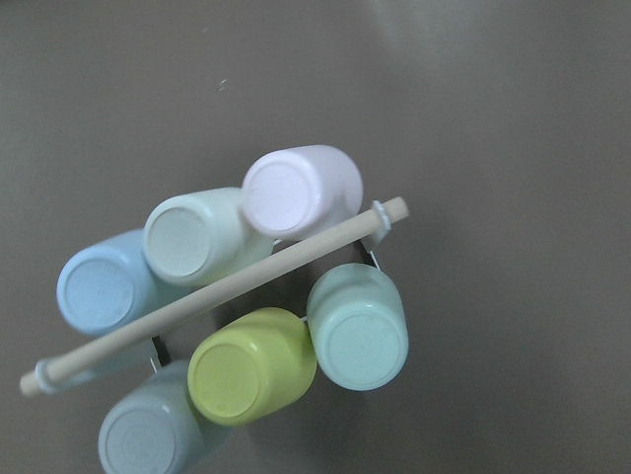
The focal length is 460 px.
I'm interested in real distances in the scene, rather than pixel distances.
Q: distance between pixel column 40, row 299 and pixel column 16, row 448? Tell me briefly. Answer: Looks like 140 mm.
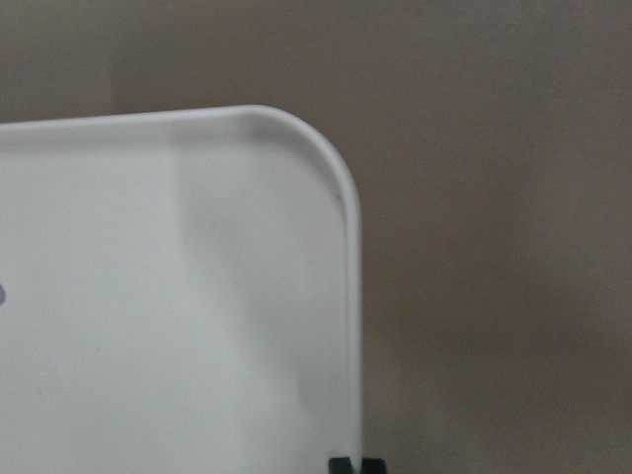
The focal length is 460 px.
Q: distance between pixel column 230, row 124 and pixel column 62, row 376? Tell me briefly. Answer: Looks like 144 mm.
